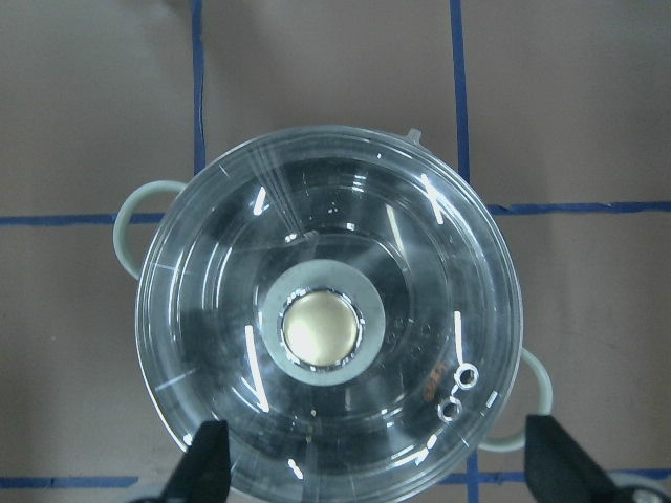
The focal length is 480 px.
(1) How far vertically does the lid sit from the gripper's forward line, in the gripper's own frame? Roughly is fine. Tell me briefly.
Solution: 2cm up in the tool frame.
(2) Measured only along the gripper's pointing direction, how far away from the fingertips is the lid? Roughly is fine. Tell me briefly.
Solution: 9cm more.
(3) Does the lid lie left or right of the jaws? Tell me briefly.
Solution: My answer: left.
